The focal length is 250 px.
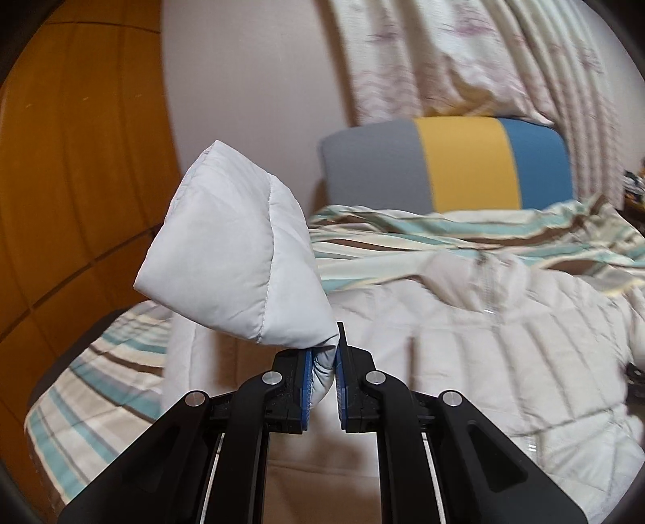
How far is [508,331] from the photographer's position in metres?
0.221

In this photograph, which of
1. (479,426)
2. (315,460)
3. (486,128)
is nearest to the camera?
(479,426)

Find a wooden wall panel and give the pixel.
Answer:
(80, 161)

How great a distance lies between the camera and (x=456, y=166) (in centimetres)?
74.4

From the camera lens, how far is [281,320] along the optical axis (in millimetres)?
82

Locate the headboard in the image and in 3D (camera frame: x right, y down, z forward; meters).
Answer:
[447,165], at (0.442, -0.370, 0.752)

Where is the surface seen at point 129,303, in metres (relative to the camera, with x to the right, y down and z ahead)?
(-0.912, 0.157, 0.907)

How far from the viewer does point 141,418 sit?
224 mm

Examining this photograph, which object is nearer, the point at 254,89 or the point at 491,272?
the point at 491,272

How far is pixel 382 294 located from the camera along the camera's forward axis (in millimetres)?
326

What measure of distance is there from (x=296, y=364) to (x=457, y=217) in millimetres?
836

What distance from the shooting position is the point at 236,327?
76 millimetres

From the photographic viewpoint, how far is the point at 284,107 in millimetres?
1038

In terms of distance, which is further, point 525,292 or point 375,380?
point 525,292

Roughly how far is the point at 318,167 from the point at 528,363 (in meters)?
1.160

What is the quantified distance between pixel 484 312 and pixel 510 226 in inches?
26.71

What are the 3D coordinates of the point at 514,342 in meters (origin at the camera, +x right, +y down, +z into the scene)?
(0.211, 0.080, 0.206)

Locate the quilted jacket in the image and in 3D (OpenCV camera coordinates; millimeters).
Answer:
(503, 355), at (187, 88, 197)

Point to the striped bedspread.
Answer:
[100, 387]

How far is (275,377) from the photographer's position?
7.6 centimetres

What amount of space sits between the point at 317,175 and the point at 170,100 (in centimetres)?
112.2
